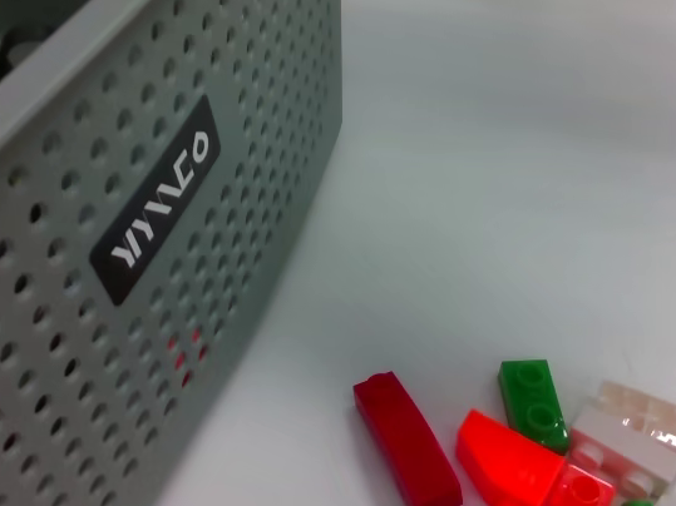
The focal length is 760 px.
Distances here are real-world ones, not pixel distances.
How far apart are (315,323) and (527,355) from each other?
0.253ft

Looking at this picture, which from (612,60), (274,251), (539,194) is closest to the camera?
(274,251)

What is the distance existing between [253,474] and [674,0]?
334 mm

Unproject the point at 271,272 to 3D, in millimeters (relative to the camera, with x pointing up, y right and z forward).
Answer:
(-7, -25, 281)

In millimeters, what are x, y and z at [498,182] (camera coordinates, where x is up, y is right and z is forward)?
(31, 69, 331)

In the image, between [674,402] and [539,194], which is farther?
[539,194]

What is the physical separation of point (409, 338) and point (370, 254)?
0.04 m

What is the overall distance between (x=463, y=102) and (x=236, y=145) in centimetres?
17.4

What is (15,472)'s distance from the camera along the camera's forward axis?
16.5 centimetres

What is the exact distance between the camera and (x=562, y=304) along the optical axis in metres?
0.29

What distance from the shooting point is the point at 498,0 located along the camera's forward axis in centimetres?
42.3

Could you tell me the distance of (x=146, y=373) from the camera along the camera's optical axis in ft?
0.67

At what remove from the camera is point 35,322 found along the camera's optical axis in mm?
156

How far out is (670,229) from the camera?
12.13 inches

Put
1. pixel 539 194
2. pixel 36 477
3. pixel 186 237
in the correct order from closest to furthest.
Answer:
pixel 36 477 < pixel 186 237 < pixel 539 194

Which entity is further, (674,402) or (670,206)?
(670,206)

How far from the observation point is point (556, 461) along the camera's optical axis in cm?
23.2

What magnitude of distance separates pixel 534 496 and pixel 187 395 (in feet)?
0.35

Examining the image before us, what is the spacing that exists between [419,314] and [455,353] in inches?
0.82

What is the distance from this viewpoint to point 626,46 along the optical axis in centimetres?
38.9

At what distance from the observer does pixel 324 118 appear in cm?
30.7

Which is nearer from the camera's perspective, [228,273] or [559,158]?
[228,273]

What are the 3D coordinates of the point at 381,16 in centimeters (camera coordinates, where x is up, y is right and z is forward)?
(13.0, 2.4, 41.9)
